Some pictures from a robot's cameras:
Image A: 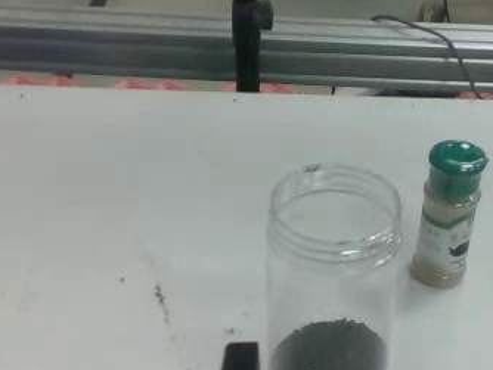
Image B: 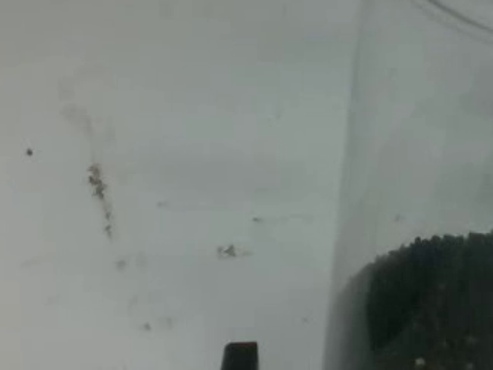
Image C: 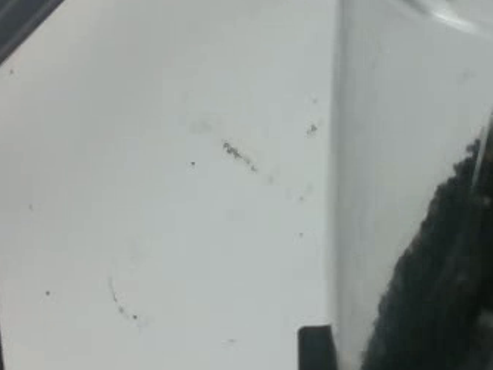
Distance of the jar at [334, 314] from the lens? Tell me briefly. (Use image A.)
Looks like 41.2 centimeters.

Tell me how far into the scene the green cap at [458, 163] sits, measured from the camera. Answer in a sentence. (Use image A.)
The green cap at [458, 163] sits about 56.4 centimeters away.

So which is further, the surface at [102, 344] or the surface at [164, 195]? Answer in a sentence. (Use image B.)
My answer is the surface at [164, 195].

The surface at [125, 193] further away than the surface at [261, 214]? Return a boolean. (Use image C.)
true

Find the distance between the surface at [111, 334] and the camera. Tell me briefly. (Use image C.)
Approximately 53.6 centimeters.

